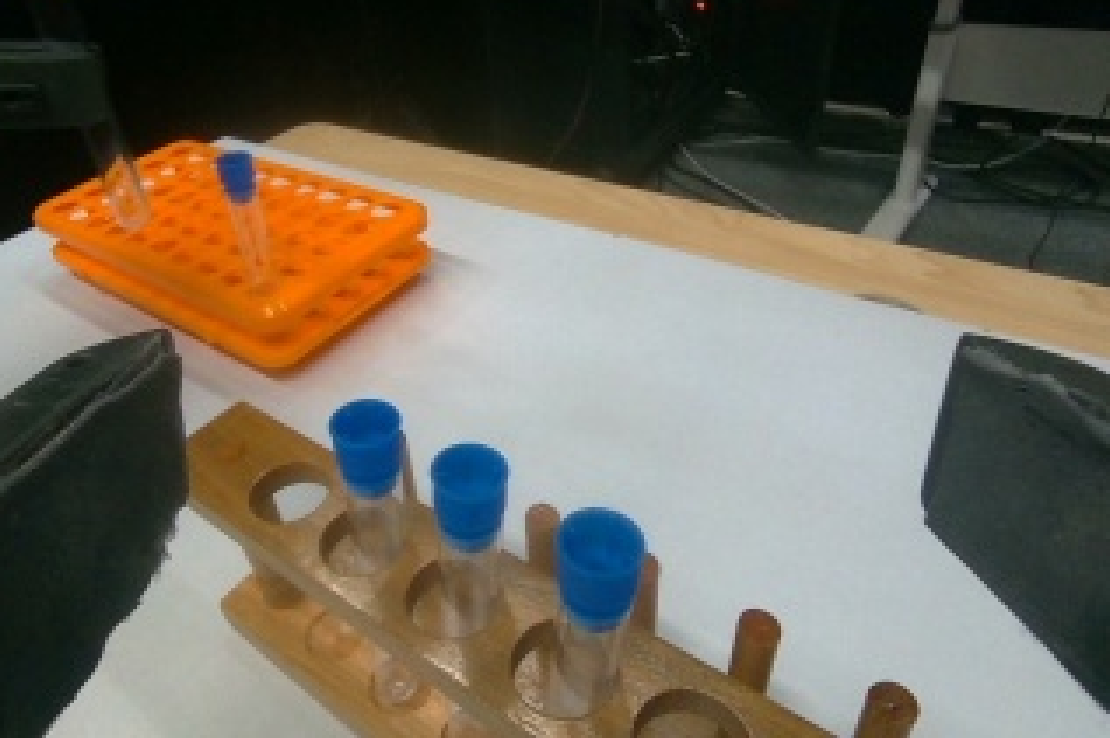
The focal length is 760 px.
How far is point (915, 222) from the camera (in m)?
1.55
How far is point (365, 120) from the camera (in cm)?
169.9
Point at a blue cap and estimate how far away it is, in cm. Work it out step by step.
Pixel: (467, 470)
Edge pixels: (469, 445), (469, 550)
Size in the image = 550 - 445 = 105 px
Actual size: about 2.2 cm
Depth = focal length * actual size / size in the image = 760 * 2.2 / 105 = 15.9 cm
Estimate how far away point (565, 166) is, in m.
1.72
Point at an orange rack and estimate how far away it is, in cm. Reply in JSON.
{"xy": [348, 253], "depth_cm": 39.5}
